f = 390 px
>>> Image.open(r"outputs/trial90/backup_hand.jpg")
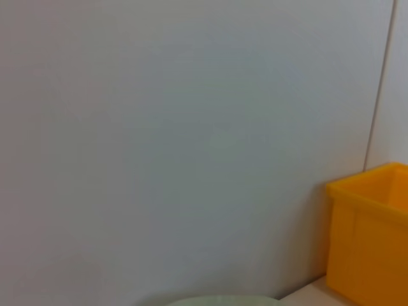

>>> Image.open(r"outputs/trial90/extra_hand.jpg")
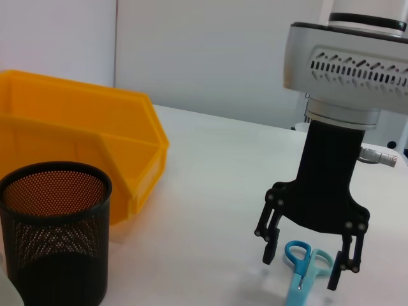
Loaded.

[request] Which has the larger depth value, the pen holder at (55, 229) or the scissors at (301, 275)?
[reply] The scissors, I'd say.
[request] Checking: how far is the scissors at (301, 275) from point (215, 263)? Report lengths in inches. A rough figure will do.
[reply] My estimate is 3in.
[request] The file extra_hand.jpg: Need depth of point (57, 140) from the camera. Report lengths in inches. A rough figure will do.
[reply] I'd say 15in.
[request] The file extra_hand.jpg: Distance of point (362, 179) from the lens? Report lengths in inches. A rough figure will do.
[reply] Point (362, 179) sits about 24in away.
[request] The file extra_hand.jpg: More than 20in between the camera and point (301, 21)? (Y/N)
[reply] Y.
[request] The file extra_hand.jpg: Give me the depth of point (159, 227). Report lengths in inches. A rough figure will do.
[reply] Looks like 17in.
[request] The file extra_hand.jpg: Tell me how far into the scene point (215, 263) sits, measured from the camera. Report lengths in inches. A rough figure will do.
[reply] About 16in from the camera.
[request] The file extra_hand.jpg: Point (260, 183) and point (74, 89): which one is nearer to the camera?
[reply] Point (74, 89) is closer.
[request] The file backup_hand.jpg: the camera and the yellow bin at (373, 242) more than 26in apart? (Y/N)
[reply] N.
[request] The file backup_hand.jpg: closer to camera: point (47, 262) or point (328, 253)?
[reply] That's point (47, 262).
